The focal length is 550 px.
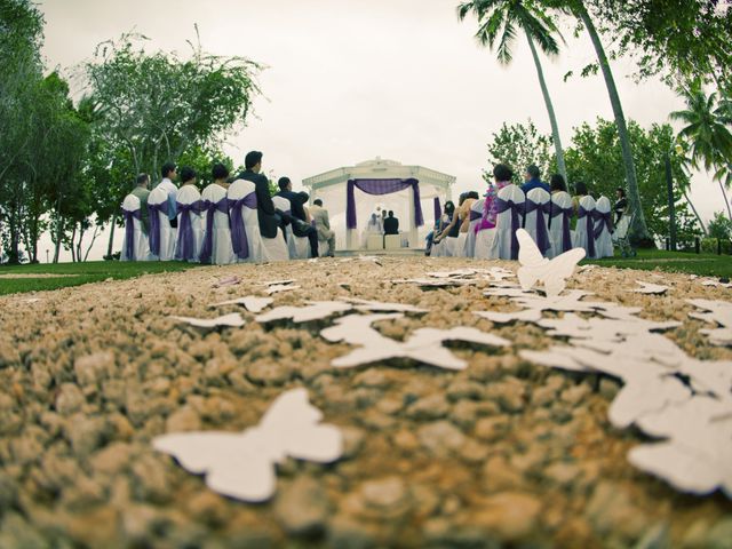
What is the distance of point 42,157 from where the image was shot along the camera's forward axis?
65.6ft

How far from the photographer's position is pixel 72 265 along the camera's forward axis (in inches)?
349

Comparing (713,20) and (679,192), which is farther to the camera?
(679,192)

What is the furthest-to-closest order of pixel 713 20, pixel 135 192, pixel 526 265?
pixel 135 192 > pixel 713 20 > pixel 526 265

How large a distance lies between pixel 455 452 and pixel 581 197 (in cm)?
1058

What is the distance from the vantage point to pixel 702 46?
23.4ft

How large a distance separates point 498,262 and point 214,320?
4.96 m

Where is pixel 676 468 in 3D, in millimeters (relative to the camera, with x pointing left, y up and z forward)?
(-483, -301, 850)

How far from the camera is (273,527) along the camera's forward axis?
0.74m

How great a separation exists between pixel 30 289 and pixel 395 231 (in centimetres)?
1439

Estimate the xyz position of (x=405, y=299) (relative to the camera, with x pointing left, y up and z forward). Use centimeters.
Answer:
(-17, -11, 234)

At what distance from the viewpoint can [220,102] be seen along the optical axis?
1862cm

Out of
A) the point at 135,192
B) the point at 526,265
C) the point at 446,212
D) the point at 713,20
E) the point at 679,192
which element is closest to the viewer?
the point at 526,265

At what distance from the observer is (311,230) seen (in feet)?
29.1

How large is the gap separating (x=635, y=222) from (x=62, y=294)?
1341 cm

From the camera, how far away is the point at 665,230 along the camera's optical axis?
3212cm

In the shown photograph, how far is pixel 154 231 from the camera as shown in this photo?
32.3 ft

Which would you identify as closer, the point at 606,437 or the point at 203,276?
the point at 606,437

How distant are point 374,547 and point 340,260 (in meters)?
5.85

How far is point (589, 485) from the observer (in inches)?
32.6

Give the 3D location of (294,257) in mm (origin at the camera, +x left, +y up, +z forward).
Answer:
(1194, 277, 9133)

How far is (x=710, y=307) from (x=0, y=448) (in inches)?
96.9

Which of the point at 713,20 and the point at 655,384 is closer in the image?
the point at 655,384
